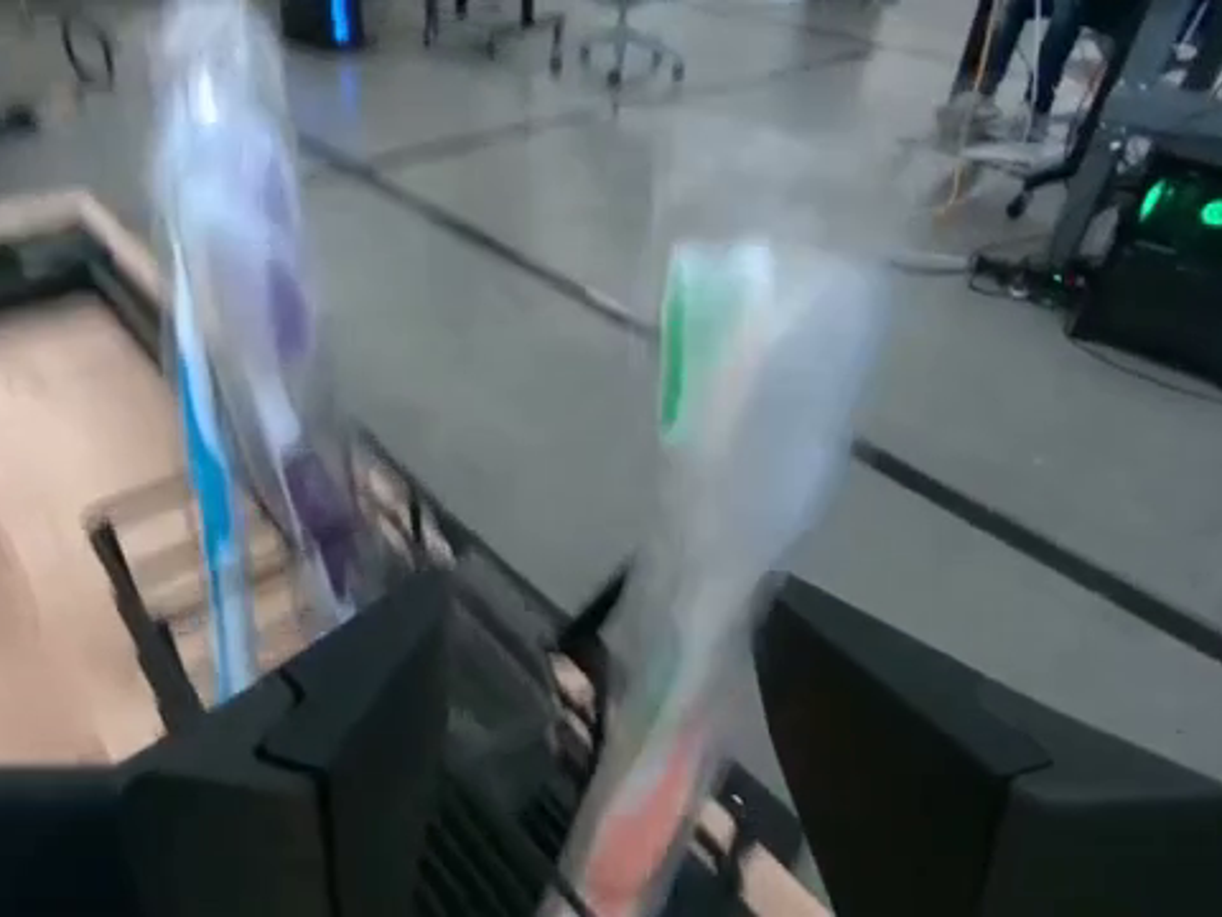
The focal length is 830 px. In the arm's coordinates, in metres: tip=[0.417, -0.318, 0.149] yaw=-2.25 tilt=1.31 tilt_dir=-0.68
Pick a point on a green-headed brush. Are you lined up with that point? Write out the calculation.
Green-headed brush: at (691, 666)
Where the gripper would land if lowered vertically: (582, 840)
Error right in the picture: about 0.018 m
Error up in the picture: about 0.012 m
Picture right, in the arm's axes = (cos(yaw), sin(yaw)) = (cos(-2.25), sin(-2.25)) = (-0.628, -0.778)
Picture up, in the arm's axes = (-sin(yaw), cos(yaw)) = (0.778, -0.628)
Move = error right * picture right + error up * picture up = 0.018 * (-0.628, -0.778) + 0.012 * (0.778, -0.628) = (-0.002, -0.022) m
Target = tip + move = (0.417, -0.318) + (-0.002, -0.022) = (0.415, -0.340) m
Distance to move = sqrt((-0.002)^2 + (-0.022)^2) = 0.022 m
Lined up (within 0.02 m)? 0.022 >= 0.02, so no
